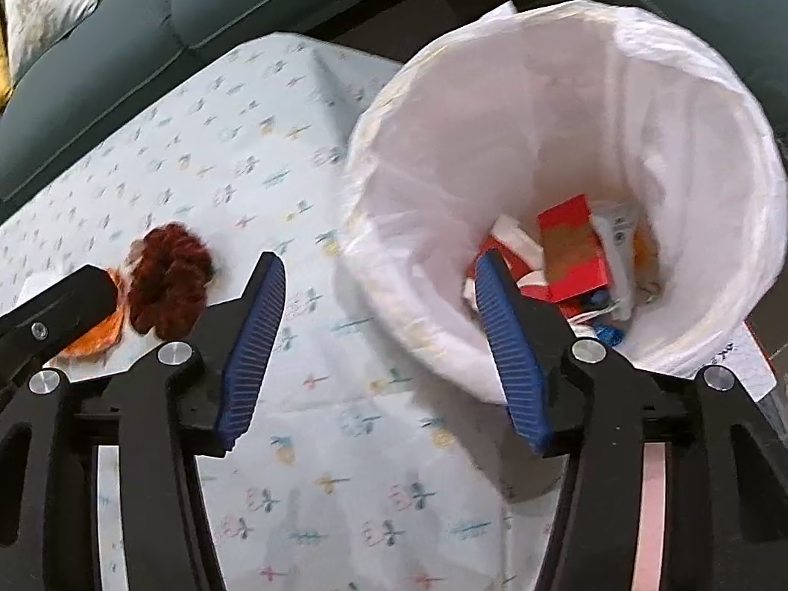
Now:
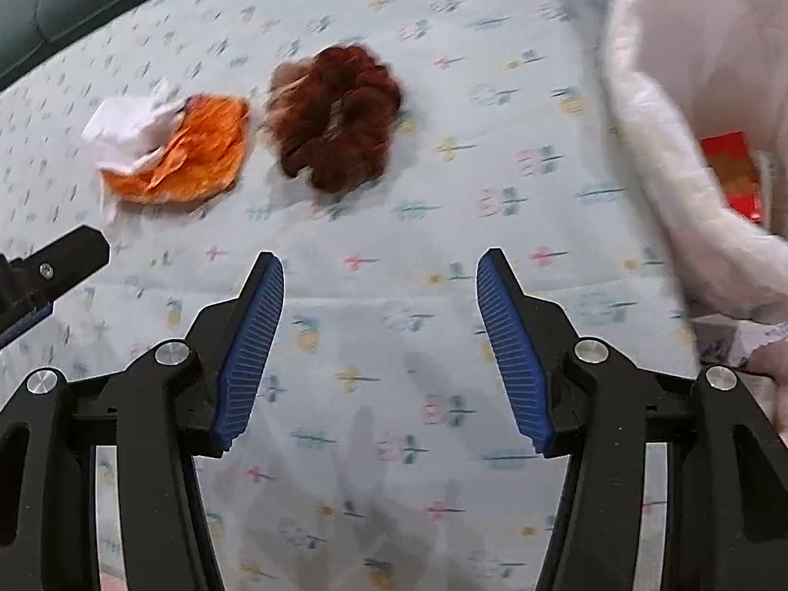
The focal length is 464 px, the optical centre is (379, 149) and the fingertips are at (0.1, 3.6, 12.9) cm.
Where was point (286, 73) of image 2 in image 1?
[136, 250]
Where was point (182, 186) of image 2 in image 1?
[84, 344]
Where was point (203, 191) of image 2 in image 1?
[99, 346]
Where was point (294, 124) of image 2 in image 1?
[135, 296]
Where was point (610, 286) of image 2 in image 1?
[361, 403]
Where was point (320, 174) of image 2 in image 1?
[159, 330]
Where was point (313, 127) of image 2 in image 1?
[146, 297]
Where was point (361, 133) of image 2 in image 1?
[180, 298]
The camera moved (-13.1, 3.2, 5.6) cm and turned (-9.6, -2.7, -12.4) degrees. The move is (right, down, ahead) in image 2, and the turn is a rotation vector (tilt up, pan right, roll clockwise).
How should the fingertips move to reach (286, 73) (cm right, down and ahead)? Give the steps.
Match in image 1: (136, 250)
Lens distortion: too large to triangulate
Depth ≈ 30.1 cm
Right of the camera ≈ -6.2 cm
Down from the camera ≈ -5.0 cm
Offset = (right, down, depth) - fingertips = (-6.2, -5.0, 30.1) - (0.1, 3.6, 12.9) = (-6.3, -8.6, 17.2) cm
Between the fingers? no
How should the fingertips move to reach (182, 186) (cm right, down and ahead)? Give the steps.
Match in image 1: (84, 344)
Lens distortion: too large to triangulate
Depth ≈ 28.8 cm
Right of the camera ≈ -13.1 cm
Down from the camera ≈ 2.4 cm
Offset = (right, down, depth) - fingertips = (-13.1, 2.4, 28.8) - (0.1, 3.6, 12.9) = (-13.2, -1.2, 15.9) cm
Between the fingers? no
